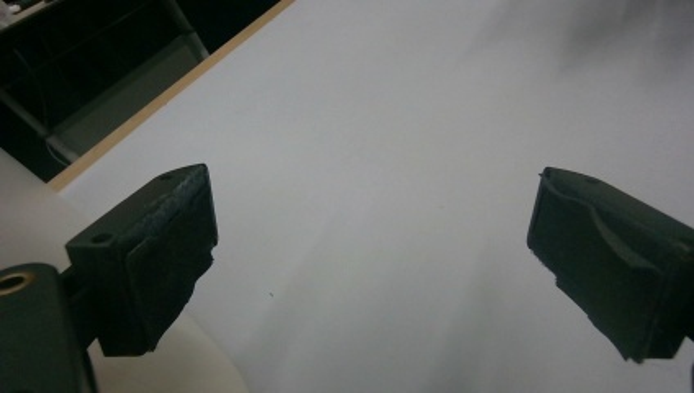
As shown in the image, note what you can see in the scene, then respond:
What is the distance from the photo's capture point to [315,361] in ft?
0.504

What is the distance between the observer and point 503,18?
301mm

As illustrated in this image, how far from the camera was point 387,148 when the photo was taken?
9.22 inches

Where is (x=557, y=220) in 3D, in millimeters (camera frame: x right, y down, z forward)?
(50, 6, 83)

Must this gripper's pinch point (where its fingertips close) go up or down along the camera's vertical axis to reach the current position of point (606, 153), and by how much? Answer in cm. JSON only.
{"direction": "up", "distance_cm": 2.4}

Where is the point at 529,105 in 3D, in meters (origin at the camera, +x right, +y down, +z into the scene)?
(0.113, -0.057, 0.219)

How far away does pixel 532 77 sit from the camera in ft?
0.778

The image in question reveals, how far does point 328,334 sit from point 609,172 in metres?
0.155

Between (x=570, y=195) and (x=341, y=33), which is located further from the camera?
(x=341, y=33)

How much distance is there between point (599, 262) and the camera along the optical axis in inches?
2.84

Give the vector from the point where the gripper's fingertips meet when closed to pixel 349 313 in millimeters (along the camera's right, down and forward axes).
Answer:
(-9, 52, 52)

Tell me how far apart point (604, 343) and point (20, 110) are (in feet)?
5.723

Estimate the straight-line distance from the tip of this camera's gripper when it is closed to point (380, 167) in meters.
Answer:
0.115

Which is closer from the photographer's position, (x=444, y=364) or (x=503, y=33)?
(x=444, y=364)

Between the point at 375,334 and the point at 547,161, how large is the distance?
0.126 meters

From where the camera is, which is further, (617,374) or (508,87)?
(508,87)

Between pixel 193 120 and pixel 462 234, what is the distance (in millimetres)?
296

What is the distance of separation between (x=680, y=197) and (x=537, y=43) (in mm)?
158

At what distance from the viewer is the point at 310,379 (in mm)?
149

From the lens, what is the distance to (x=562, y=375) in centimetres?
12.3

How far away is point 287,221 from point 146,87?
5.812ft

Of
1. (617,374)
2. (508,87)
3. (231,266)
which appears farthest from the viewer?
(508,87)

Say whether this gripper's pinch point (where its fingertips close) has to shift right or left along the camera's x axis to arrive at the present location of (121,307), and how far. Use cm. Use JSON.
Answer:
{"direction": "left", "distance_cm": 5.1}

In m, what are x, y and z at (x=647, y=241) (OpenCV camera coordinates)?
(0.054, 0.008, 0.063)

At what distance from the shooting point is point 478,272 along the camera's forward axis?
157 mm

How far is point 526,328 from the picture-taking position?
136 mm

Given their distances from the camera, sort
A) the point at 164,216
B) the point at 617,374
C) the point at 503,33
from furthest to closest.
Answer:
the point at 503,33, the point at 617,374, the point at 164,216
